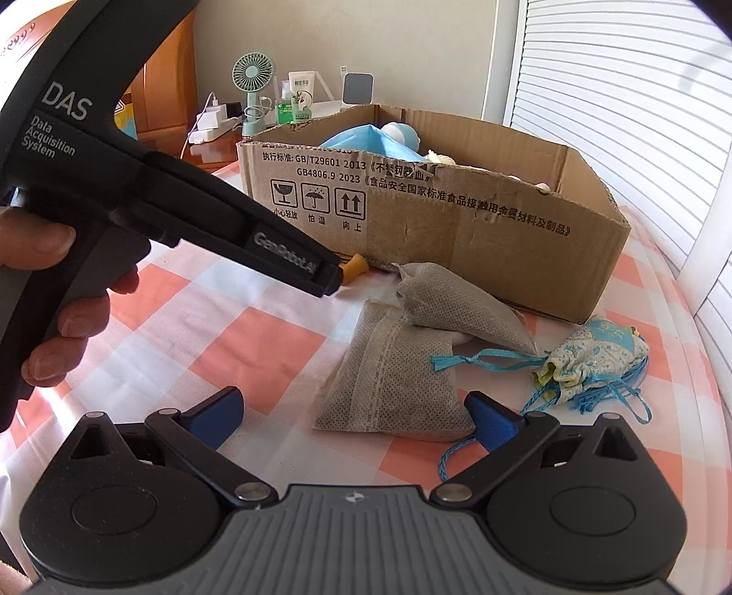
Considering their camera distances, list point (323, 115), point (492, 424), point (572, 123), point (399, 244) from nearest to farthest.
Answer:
point (492, 424) → point (399, 244) → point (572, 123) → point (323, 115)

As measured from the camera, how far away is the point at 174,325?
0.183m

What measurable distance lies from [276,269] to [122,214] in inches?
2.00

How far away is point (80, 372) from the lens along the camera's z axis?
15.0cm

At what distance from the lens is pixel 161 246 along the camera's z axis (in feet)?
0.810

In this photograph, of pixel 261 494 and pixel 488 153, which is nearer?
pixel 261 494

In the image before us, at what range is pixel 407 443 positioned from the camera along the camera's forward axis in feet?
0.444

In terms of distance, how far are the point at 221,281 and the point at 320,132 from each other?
0.169 metres

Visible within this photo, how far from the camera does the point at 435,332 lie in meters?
0.161

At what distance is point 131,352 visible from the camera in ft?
0.542

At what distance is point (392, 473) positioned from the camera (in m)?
0.126

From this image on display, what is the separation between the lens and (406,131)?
12.38 inches

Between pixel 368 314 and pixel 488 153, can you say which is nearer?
pixel 368 314

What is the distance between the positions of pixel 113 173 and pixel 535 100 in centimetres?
86.8

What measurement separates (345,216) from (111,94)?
0.155 metres

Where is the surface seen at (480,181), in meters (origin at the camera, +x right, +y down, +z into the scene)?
(0.062, -0.067, 0.157)

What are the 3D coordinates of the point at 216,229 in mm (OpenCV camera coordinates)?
(-39, -23, 86)

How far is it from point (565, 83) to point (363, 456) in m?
0.754

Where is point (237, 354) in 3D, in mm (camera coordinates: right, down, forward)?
(-62, 21, 169)

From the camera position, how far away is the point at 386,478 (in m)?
0.124

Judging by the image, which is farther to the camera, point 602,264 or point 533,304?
point 533,304

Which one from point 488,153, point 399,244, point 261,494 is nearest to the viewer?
point 261,494

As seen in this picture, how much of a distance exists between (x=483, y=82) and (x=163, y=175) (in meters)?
0.988
